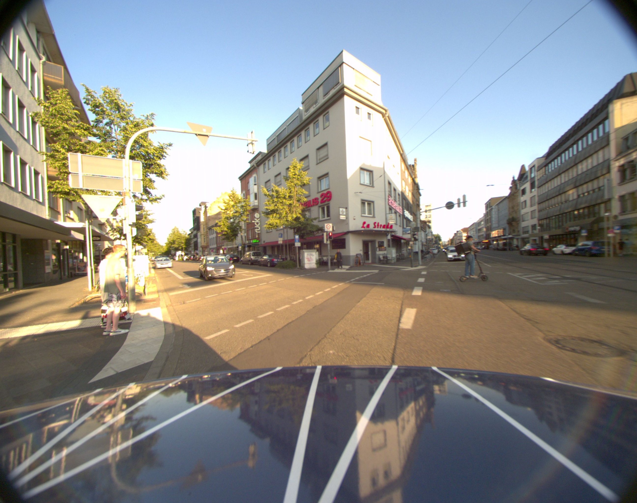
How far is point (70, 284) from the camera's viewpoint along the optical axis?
45.7 ft

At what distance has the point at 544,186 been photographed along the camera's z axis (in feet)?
146

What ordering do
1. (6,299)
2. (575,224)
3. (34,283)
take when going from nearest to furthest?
(6,299) → (34,283) → (575,224)

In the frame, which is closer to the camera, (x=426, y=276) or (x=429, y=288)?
(x=429, y=288)

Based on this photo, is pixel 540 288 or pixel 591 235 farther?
pixel 591 235

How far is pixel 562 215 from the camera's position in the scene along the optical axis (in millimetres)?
38305

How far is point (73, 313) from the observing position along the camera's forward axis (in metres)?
6.70

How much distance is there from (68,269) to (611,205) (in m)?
56.2

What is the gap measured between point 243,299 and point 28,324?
5.20 metres

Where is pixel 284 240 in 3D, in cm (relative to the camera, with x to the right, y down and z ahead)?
(-401, -150, 2562)

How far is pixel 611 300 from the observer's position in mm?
5671

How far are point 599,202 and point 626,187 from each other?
4.35 meters

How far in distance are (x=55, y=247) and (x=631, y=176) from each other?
53.4 meters

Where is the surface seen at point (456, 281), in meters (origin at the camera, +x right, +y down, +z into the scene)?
(5.64, 1.13, 9.24)

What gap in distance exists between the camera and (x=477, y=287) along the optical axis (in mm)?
8077

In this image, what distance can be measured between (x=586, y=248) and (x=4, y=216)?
4219cm

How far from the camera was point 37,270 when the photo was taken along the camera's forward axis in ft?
44.1

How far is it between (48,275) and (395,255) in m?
28.2

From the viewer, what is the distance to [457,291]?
25.0 ft

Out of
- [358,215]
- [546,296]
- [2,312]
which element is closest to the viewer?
[546,296]

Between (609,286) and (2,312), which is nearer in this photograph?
(2,312)

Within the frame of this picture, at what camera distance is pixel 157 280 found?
15.6 meters

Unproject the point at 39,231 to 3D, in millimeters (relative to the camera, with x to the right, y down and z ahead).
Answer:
(-11658, -932, 9307)
